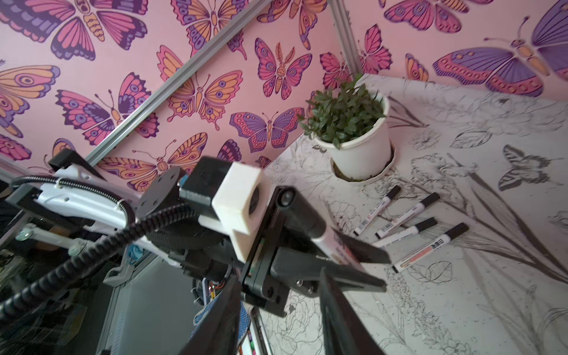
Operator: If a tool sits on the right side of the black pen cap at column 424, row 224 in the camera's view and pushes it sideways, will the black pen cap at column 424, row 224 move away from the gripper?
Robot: no
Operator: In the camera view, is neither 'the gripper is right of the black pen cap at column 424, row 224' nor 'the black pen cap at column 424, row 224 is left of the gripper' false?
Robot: no
